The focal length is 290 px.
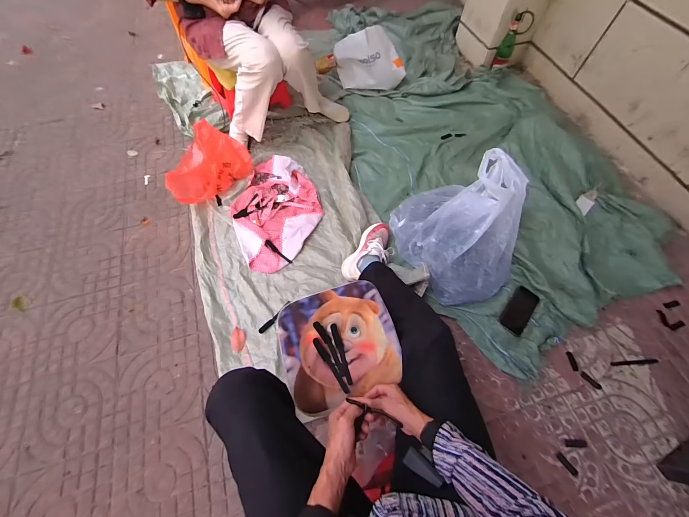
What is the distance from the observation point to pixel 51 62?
1700 mm

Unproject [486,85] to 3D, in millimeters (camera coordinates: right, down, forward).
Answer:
(708, -858, 1447)

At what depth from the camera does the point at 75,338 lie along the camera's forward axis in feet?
3.201

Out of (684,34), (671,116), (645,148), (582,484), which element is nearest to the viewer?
(582,484)

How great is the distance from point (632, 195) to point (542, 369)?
1013 millimetres

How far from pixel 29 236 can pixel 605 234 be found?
7.128ft

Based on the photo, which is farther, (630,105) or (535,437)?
(630,105)

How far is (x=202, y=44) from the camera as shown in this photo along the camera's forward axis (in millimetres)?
1035

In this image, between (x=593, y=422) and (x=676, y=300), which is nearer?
(x=593, y=422)

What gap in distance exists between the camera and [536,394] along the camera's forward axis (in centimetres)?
88.6

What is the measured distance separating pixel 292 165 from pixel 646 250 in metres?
1.404

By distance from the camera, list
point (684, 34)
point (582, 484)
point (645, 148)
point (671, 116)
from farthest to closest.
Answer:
point (645, 148), point (671, 116), point (684, 34), point (582, 484)

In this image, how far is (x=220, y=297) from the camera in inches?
39.35

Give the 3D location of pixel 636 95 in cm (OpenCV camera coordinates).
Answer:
(116.0, -64.5, 115.5)

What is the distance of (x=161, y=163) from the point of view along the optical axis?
1.262 meters

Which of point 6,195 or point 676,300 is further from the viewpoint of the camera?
point 6,195

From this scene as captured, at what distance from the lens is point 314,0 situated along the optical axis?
2049 mm

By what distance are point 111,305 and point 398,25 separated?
6.465 feet

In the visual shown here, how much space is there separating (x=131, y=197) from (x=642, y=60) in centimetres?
205.0

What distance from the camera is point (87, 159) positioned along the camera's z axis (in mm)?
1303

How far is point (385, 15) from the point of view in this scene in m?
1.742

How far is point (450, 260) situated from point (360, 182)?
529 mm

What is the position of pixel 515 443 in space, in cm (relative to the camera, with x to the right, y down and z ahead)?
(48.0, 52.0, 81.9)
